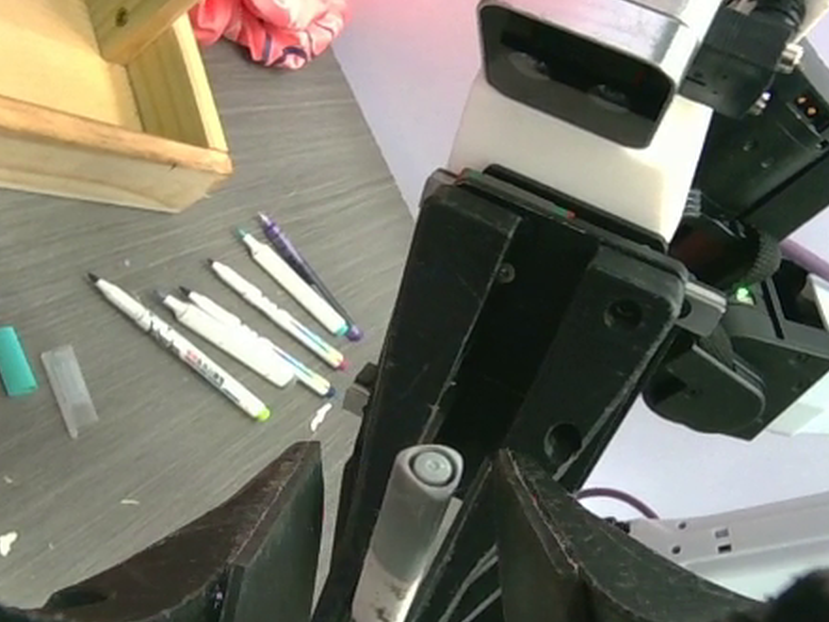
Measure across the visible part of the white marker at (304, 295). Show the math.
Real size ~ 10.9 cm
Endpoints: (239, 229), (344, 335)
Size in the image = sqrt((344 - 239)**2 + (335 - 229)**2) = 149 px
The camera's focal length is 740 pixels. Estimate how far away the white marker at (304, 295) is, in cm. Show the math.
Depth = focal length * real size / size in the image = 740 * 10.9 / 149 = 54.1 cm
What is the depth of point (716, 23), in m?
0.140
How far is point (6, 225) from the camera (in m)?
0.360
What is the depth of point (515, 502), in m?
0.114
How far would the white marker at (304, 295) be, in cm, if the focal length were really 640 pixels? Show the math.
Depth = focal length * real size / size in the image = 640 * 10.9 / 149 = 46.8 cm
